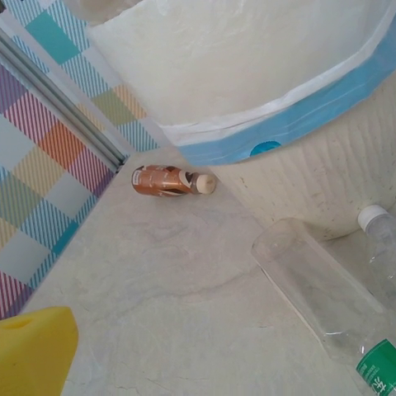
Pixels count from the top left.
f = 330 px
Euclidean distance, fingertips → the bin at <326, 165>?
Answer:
That's about 22.5 cm.
